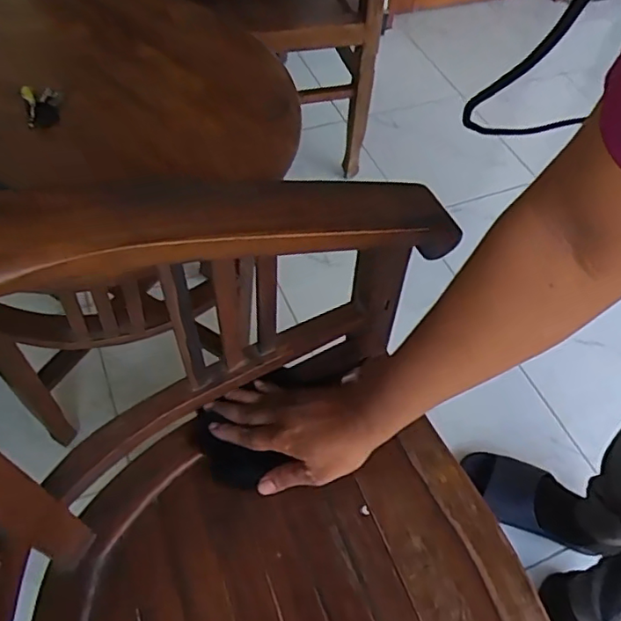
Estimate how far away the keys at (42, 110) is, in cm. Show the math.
Endpoints: (30, 87), (30, 128)
Actual size ≈ 4.5 cm
Size in the image = 128 − 87 = 41 px
Focal length ≈ 570 px
Distance from the camera = focal length × actual size / size in the image = 570 × 4.5 / 41 = 62.6 cm
